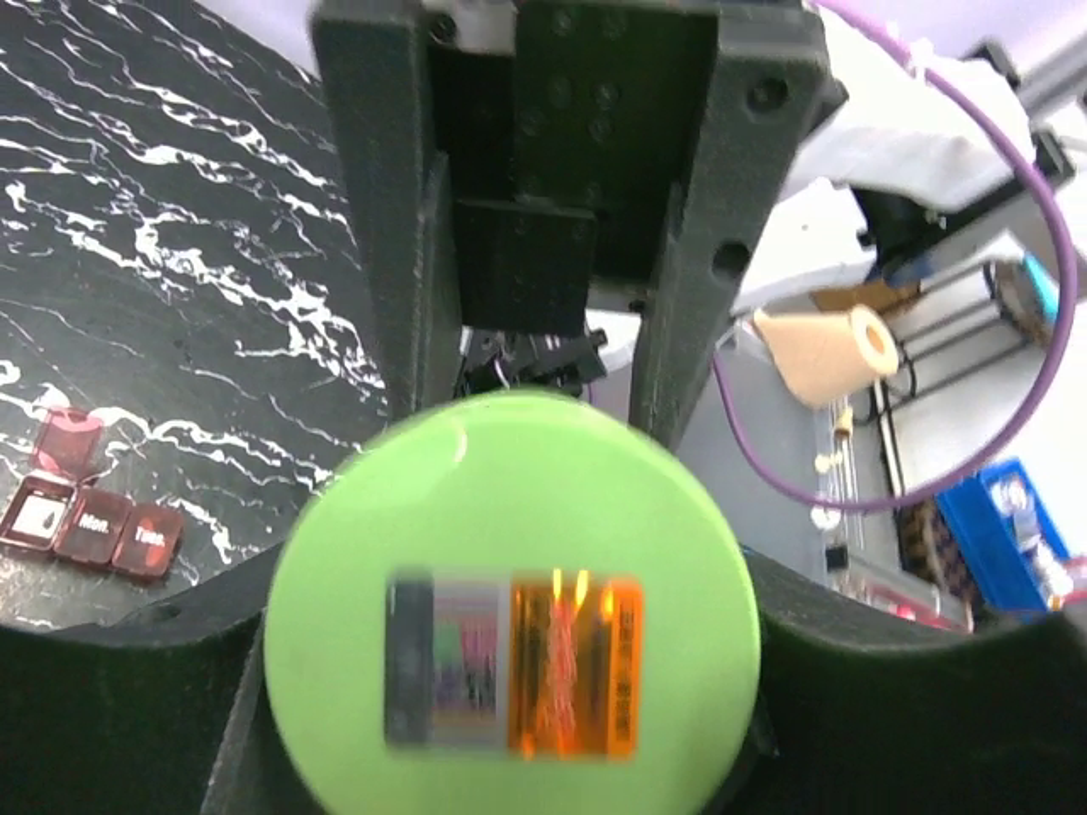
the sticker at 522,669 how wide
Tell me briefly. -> Somewhere near 1.8 cm.
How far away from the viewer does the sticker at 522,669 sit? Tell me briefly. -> Roughly 6.5 cm from the viewpoint.
